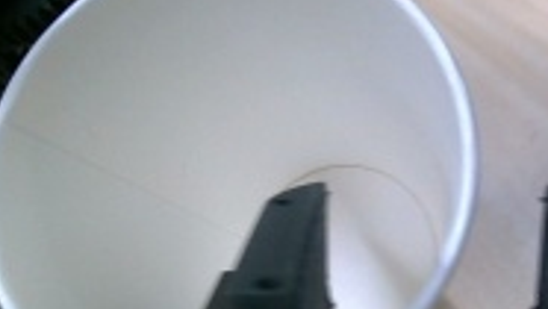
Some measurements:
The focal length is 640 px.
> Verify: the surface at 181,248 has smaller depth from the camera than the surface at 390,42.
No
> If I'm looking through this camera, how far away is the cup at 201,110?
Approx. 156 millimetres
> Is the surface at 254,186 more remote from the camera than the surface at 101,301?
Yes
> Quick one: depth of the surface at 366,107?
Approx. 151 millimetres
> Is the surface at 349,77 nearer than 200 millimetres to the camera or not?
Yes
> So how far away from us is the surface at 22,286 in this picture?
Approx. 120 millimetres
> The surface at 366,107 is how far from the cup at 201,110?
Approx. 39 millimetres
